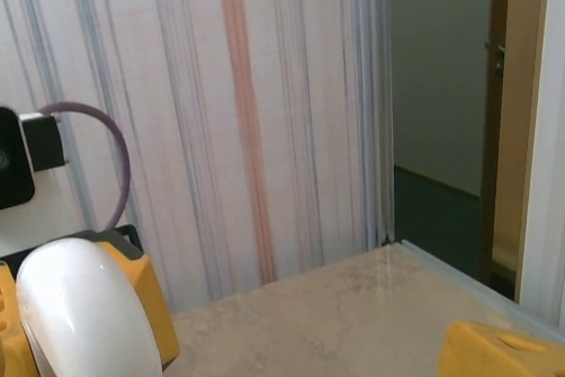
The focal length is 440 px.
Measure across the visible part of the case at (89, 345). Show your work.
Actual size ≈ 2.7 cm
Edges: (37, 364), (149, 325)
Size in pixels = √((149 - 37)² + (364 - 325)²) = 119 px
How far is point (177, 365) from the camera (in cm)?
63.3
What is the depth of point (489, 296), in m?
0.665
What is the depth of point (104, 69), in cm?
67.6
